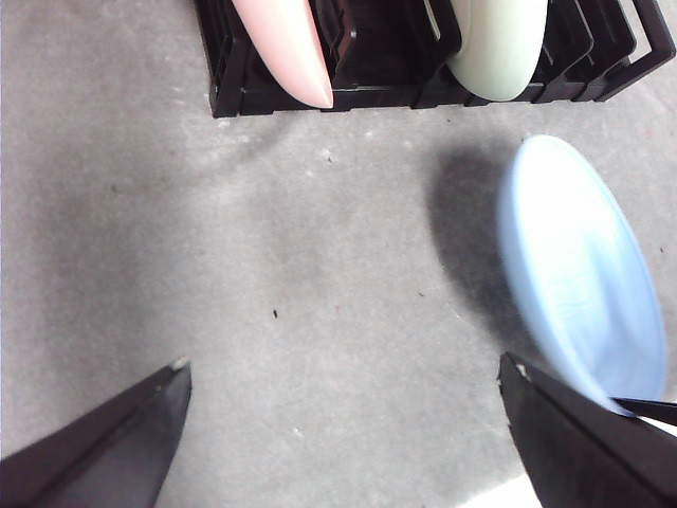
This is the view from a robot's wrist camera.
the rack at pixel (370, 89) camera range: 36.3 cm.
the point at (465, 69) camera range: 34.1 cm.
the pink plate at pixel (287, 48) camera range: 23.8 cm.
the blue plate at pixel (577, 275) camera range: 39.3 cm.
